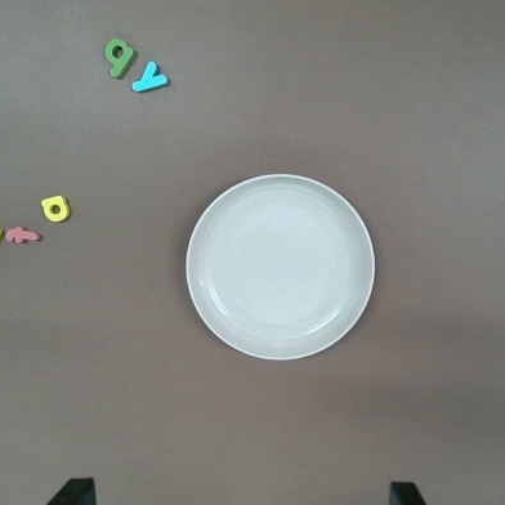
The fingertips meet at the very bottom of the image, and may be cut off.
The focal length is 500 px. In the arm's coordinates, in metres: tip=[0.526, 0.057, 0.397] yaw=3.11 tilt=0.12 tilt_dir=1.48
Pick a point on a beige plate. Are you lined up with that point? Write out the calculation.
Beige plate: at (278, 267)
Spot straight below the gripper: (269, 281)
Offset right in the picture ≈ 0.011 m
Offset up in the picture ≈ 0.015 m
Picture right, in the arm's axes = (cos(yaw), sin(yaw)) = (cos(3.11), sin(3.11)) = (-1.000, 0.032)
Picture up, in the arm's axes = (-sin(yaw), cos(yaw)) = (-0.032, -1.000)
Move = offset right · picture right + offset up · picture up = 0.011 · (-1.000, 0.032) + 0.015 · (-0.032, -1.000) = (-0.011, -0.015) m
Goal = tip + move = (0.526, 0.057) + (-0.011, -0.015) = (0.515, 0.042) m
Length of the move = √((-0.011)² + (-0.015)²) = 0.019 m
Lined up (within 0.02 m)? 0.019 < 0.02, so yes
